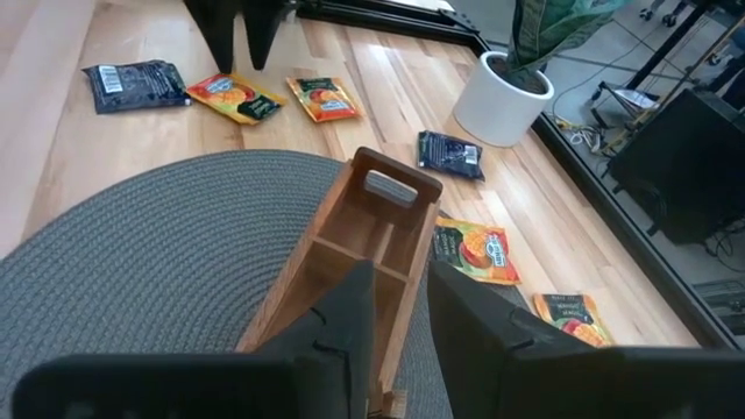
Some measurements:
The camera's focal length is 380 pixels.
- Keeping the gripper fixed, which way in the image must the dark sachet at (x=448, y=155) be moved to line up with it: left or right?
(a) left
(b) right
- a
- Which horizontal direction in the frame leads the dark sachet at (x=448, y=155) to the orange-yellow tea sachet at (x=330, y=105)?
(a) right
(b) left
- b
